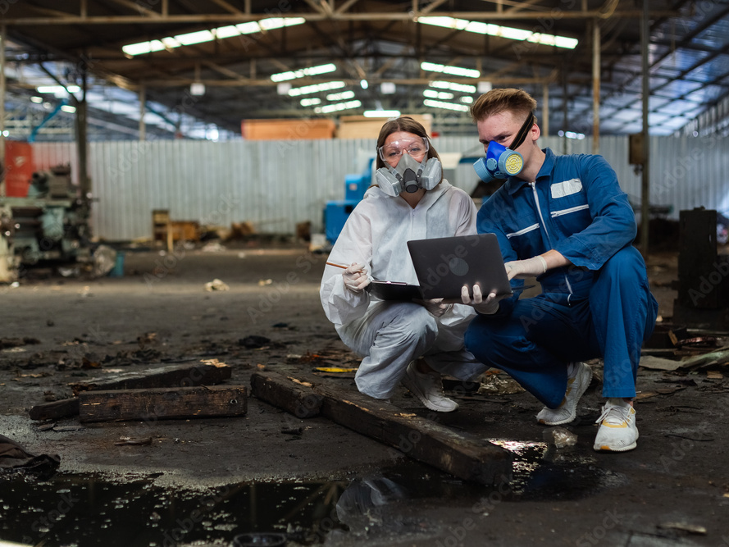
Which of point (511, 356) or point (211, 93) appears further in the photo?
point (211, 93)

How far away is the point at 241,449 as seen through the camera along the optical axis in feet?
9.32

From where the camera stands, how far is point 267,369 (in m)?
3.90

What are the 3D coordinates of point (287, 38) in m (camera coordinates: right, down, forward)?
(-2.01, -6.13, 18.53)

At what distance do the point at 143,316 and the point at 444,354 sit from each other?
178 inches

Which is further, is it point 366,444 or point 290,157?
point 290,157

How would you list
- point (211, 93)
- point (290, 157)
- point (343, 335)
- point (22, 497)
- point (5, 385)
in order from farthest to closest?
point (211, 93) → point (290, 157) → point (5, 385) → point (343, 335) → point (22, 497)

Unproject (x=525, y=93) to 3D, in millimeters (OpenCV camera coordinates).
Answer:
(653, -729, 2883)

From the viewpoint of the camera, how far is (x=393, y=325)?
3.12 meters

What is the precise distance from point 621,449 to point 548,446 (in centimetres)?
27

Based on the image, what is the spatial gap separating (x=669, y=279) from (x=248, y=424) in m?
7.89

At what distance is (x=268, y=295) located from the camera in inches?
344

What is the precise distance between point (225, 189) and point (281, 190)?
1.55m

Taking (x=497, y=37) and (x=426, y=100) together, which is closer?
(x=497, y=37)

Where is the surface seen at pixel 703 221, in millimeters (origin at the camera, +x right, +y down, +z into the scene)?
(2476, -383, 5166)

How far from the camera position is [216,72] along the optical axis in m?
21.3

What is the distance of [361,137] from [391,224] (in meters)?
17.1

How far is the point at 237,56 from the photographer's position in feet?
60.6

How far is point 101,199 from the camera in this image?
64.6ft

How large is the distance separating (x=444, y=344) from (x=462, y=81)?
17339mm

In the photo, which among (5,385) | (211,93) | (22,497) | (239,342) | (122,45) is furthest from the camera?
(211,93)

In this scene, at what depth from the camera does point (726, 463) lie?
2507 mm

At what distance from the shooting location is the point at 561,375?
308 centimetres
